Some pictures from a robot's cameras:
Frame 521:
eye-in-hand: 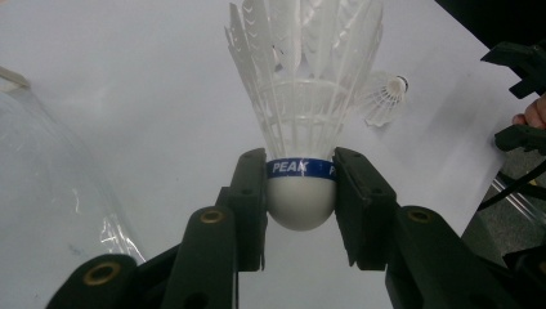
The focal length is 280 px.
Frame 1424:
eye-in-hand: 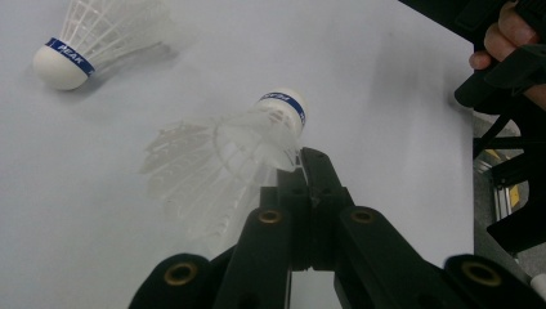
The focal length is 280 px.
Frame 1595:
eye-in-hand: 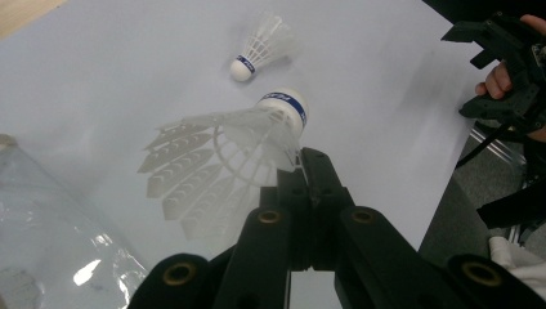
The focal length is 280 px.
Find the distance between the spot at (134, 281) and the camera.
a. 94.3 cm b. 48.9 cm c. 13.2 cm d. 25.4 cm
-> d
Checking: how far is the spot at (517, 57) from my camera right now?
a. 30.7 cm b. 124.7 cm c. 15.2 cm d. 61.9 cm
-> a
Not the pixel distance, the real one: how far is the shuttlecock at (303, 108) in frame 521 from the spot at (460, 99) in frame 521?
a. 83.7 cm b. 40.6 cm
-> b
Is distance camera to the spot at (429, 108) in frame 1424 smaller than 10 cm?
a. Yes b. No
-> b
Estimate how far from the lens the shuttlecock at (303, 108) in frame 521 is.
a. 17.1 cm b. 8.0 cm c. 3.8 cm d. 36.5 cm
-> b
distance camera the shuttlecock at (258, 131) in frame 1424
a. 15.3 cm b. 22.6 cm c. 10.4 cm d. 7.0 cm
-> c
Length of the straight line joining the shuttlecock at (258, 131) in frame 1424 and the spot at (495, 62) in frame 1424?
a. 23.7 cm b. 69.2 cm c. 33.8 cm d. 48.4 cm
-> a
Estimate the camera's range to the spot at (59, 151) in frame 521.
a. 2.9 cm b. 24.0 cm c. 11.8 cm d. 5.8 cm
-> b
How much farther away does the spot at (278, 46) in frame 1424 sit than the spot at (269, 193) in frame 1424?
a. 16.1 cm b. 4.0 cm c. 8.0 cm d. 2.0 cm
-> a
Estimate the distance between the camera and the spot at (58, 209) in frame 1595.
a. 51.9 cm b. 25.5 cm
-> b
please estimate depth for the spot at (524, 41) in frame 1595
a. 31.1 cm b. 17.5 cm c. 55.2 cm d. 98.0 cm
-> a
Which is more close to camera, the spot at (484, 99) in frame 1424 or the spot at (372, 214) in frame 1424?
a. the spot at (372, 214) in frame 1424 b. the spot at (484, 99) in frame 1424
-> a
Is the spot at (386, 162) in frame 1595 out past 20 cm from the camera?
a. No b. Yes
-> b
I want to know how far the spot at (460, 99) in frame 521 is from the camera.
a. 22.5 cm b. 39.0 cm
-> b
